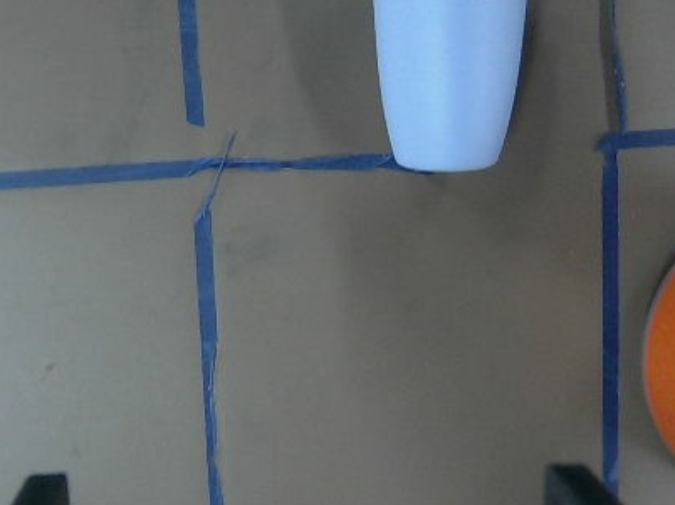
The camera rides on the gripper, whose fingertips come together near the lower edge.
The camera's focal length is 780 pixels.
Input: Along the gripper's pointing direction, how far is the fingertip plane from the cup near (450, 7) in m? No need to be exact. Reply in plain English.
Output: Looks like 0.23 m.
Input: how do i move the hand so it points straight at the cup near (450, 7), left/right and up/down
(Unit: m) No need to be exact. Reply in plain English.
Output: Move 0.08 m right and 0.13 m up to align with the cup near (450, 7).
